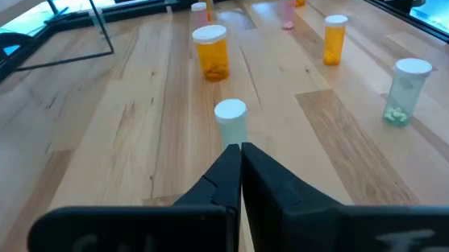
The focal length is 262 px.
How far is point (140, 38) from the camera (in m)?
0.555
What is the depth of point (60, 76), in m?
0.468
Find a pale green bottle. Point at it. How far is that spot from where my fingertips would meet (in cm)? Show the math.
Where the fingertips would meet: at (239, 155), depth ≈ 11.0 cm
Pale green bottle: at (231, 120), depth ≈ 21.0 cm
Ahead = object depth - fingertip depth = 21.0 - 11.0 = 10.0 cm
Right of the fingertips ≈ 0.2 cm
Down from the fingertips ≈ -1.0 cm
Straight-line distance = √(ahead² + right² + down²) = √(10.0² + 0.2² + (-1.0)²) = 10.1 cm
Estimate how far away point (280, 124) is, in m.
0.285
